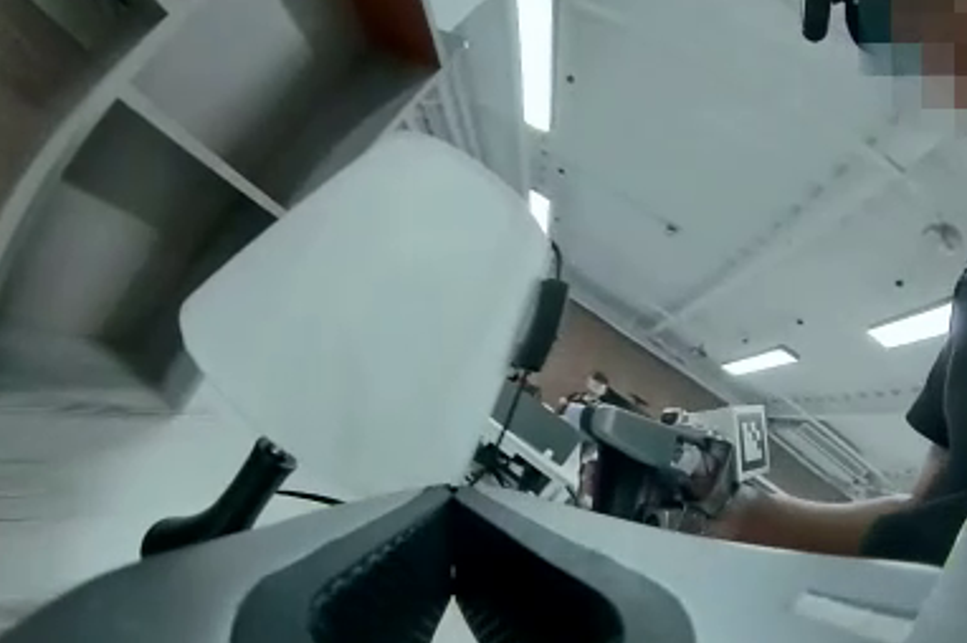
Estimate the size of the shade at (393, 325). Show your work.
Real size ≈ 16.1 cm
Opposite edges: (290, 211), (487, 430)
Apparent size = √((487 − 290)² + (430 − 211)²) = 295 px
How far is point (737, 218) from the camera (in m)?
2.297
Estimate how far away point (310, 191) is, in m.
0.431
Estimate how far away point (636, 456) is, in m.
0.277
